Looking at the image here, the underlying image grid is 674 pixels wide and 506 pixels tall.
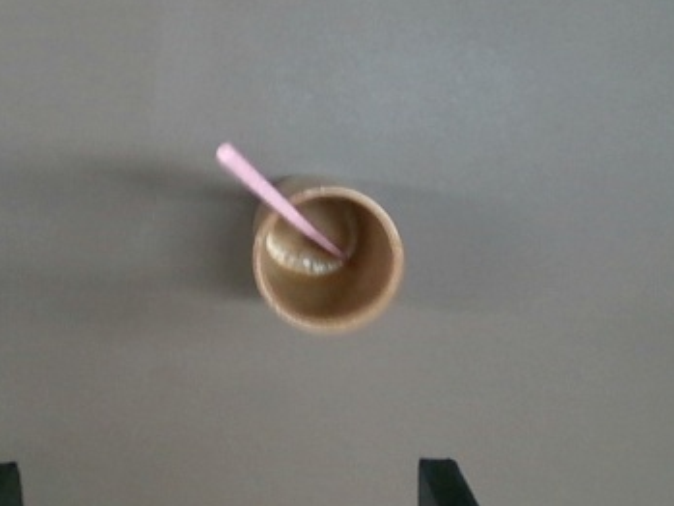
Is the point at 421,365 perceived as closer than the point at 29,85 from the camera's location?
No

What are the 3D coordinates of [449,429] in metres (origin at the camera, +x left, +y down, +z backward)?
(-0.080, 0.128, -0.562)

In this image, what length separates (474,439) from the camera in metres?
0.565

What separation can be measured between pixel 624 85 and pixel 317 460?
1.126 ft

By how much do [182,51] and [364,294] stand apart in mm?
208

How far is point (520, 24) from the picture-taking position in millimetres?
514

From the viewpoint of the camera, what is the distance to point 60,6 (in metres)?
0.479

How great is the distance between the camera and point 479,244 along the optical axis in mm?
539

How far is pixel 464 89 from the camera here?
518mm

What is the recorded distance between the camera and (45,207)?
1.648 feet

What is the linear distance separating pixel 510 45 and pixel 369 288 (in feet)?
0.683

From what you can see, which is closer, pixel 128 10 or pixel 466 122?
pixel 128 10

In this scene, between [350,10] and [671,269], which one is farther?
[671,269]

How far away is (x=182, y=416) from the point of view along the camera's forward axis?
0.539 meters

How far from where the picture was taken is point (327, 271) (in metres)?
0.514

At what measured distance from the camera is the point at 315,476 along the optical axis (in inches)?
21.97

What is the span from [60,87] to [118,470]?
0.277 metres

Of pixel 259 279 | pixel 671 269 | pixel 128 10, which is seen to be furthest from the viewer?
pixel 671 269

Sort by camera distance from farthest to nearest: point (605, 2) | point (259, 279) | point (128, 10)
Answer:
point (605, 2)
point (128, 10)
point (259, 279)

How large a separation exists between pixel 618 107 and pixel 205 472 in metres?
0.392

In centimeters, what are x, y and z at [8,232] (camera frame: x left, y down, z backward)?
(22.9, -1.4, -50.3)

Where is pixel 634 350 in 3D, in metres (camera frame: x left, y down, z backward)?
(-0.214, 0.070, -0.565)

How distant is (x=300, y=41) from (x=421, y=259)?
17.4cm
